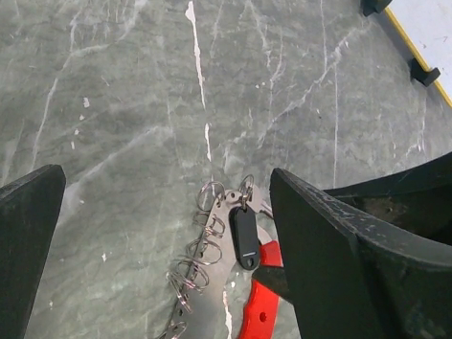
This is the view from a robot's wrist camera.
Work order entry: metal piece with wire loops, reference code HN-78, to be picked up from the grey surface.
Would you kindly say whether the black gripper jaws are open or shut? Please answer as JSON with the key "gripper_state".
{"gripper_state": "open"}
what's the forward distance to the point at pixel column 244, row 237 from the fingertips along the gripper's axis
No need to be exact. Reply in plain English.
Still 4 cm.
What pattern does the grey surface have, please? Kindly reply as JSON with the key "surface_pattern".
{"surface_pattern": "marble-like with pale veins"}
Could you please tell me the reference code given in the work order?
The reference code in the work order is HN-78.
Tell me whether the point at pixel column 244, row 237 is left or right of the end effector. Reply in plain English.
I'm going with right.
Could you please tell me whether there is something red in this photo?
Yes, there is a red object near the bottom of the photo.
